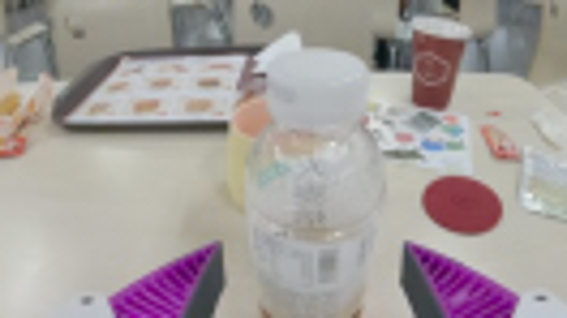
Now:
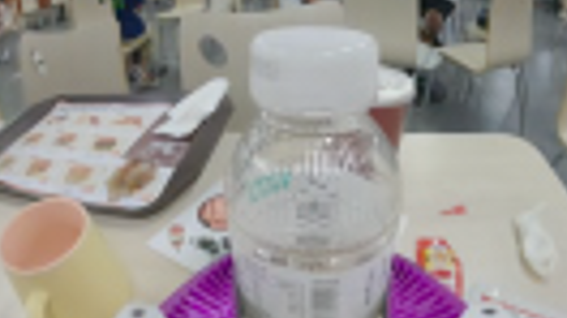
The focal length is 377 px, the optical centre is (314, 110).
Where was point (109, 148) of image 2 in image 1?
[216, 85]
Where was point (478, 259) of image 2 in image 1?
[520, 136]
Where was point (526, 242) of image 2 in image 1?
[543, 127]
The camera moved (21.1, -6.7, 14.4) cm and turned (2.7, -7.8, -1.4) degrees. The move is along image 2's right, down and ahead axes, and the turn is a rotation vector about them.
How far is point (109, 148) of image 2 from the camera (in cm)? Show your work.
Same point in image 1: (216, 85)
Lens distortion: too large to triangulate
Depth by eye ≈ 47.2 cm
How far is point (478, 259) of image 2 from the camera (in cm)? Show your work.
Same point in image 1: (520, 136)
Lens distortion: too large to triangulate
Depth by eye ≈ 29.4 cm
